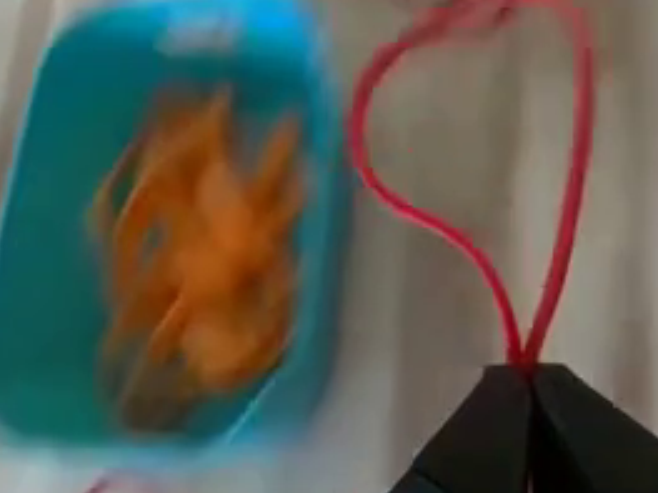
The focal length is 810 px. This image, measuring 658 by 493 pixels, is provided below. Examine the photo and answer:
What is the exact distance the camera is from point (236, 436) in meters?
0.233

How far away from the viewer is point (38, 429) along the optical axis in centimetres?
26.2

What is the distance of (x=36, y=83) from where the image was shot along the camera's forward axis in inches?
11.54

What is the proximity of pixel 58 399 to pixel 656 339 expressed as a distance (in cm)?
19.8

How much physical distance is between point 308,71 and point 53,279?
11.4 cm

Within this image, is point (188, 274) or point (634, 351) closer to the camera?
point (634, 351)

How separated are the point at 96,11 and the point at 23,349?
0.117 metres

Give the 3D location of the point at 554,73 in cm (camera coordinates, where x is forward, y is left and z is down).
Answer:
(28.7, -8.2, -6.3)

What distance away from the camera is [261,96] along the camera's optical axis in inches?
12.39

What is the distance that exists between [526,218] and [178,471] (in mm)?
151

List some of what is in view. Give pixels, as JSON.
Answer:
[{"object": "red rubber band", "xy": [491, 161]}]

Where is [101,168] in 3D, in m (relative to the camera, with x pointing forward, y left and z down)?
(0.314, 0.082, -0.028)

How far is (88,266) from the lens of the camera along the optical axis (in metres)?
0.309

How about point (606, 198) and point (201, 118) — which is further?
point (201, 118)

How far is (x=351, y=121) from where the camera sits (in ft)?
1.027

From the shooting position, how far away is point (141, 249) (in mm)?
297

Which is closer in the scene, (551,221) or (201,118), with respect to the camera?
(551,221)

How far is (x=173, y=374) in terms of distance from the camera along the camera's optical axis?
0.925ft
